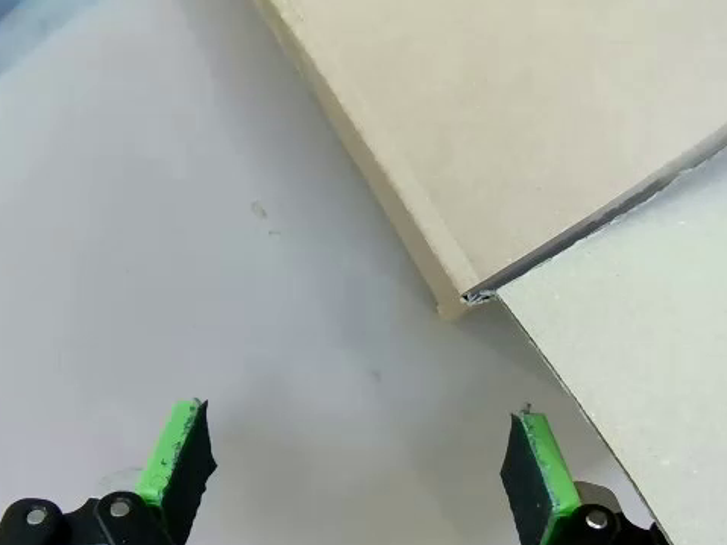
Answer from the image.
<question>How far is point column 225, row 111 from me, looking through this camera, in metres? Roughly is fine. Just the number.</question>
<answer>0.26</answer>
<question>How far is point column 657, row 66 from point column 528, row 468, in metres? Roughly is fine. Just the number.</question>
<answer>0.11</answer>
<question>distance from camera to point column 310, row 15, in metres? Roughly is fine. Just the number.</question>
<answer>0.15</answer>
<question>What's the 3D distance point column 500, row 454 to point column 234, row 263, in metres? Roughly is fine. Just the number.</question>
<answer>0.15</answer>
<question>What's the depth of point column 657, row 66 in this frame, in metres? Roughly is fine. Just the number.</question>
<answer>0.12</answer>
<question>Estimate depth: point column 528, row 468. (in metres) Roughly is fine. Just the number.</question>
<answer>0.12</answer>
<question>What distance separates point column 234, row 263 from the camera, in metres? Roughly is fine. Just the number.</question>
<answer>0.25</answer>
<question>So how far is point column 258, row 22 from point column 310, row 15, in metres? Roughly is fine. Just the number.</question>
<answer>0.14</answer>
